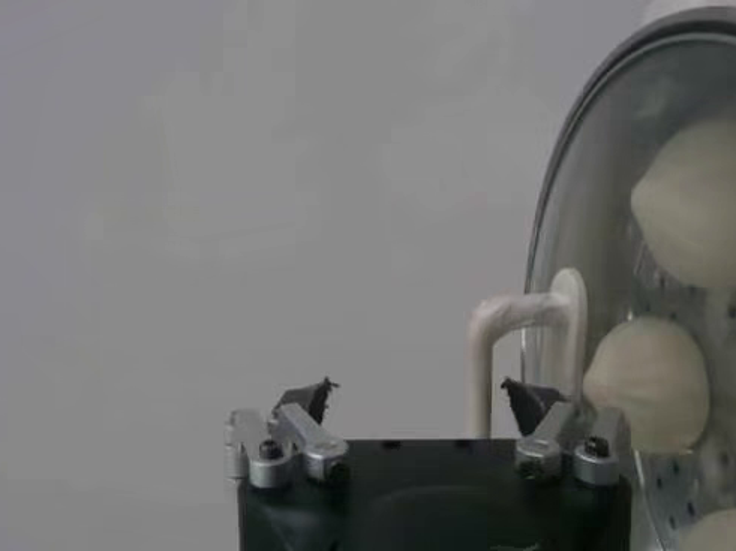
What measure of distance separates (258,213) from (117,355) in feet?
0.687

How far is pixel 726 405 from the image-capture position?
0.744ft

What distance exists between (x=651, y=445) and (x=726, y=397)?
0.049 meters

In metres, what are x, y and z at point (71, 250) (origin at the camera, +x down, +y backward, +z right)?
(-0.026, -0.535, -0.313)

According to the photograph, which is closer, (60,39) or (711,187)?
(711,187)

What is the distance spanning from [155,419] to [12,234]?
246 millimetres

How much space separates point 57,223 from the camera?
0.537 m

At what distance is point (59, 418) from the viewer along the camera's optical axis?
517 mm

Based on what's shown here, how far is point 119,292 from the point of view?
53.5 centimetres

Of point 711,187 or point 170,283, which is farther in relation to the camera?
point 170,283

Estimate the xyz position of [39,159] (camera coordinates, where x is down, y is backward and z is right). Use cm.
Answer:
(-12.4, -54.5, -35.1)

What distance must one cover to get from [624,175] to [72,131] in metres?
0.553

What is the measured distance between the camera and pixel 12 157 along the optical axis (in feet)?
1.788

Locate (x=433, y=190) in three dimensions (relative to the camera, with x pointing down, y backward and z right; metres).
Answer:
(-0.092, -0.540, 0.073)

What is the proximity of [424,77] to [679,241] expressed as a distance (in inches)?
15.96

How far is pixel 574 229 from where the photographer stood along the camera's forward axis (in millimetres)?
287

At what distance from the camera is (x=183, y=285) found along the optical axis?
53.8 centimetres

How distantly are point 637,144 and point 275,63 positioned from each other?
0.442 m

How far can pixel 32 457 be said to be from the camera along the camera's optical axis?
0.515 meters

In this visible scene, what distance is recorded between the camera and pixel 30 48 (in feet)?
1.851

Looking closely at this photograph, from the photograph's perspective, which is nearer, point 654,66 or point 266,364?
point 654,66
